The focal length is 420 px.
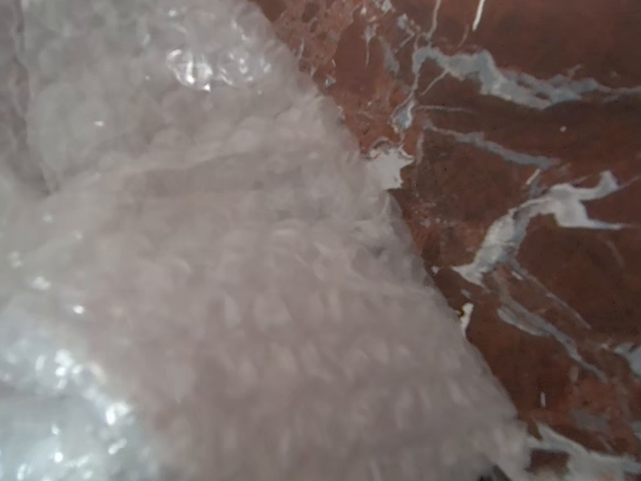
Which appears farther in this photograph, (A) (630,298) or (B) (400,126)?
(B) (400,126)

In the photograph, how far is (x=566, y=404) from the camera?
0.108 m

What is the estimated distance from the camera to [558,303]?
0.108 meters

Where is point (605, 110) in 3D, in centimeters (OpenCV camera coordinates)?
(6.8, -2.9, 10.1)

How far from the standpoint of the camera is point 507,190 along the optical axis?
11.2 cm

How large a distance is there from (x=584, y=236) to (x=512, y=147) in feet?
0.088

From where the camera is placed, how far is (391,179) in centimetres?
12.8

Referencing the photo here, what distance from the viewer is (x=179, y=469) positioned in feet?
0.203

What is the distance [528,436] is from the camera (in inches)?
4.45

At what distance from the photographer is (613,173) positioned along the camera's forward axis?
10.1 cm

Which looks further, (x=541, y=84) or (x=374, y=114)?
(x=374, y=114)

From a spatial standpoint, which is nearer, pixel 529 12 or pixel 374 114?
pixel 529 12

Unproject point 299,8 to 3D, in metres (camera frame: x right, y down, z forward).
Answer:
(-0.007, -0.074, 0.141)

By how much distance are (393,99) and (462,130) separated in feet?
0.076

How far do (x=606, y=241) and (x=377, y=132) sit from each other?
66mm

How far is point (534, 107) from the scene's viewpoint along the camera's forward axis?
0.355ft

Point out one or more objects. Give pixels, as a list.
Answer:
- mug (256, 304)

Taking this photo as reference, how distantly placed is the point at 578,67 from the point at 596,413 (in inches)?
3.12
